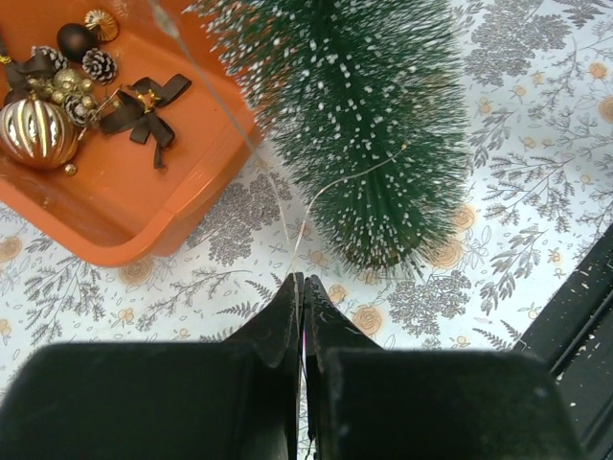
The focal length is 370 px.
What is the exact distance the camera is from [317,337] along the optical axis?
0.274 feet

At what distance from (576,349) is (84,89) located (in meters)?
0.592

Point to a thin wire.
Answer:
(319, 193)

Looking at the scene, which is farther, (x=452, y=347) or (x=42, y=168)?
(x=42, y=168)

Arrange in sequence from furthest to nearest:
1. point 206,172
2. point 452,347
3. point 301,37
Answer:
point 452,347 > point 206,172 > point 301,37

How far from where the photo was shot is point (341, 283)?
38.1cm

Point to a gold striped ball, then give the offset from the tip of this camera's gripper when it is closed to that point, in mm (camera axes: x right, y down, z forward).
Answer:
(38, 129), offset (-285, -130, 245)

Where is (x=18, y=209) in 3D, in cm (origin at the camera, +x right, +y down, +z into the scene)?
(-25.1, -2.1, 32.1)

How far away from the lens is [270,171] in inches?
16.91

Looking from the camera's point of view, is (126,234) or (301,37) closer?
(301,37)

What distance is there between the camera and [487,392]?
3.1cm

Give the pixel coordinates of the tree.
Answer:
[373, 125]

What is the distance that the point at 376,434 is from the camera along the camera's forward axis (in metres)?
0.029

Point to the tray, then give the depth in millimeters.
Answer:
[144,206], 424 millimeters

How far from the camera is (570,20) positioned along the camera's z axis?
454 millimetres

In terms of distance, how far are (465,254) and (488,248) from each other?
0.023 meters

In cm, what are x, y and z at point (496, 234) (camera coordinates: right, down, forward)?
(19.4, 0.1, 38.2)

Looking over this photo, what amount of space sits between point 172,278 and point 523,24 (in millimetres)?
519

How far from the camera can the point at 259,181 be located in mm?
427

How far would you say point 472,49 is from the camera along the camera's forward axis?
0.455 metres

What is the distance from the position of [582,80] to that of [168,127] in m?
0.482
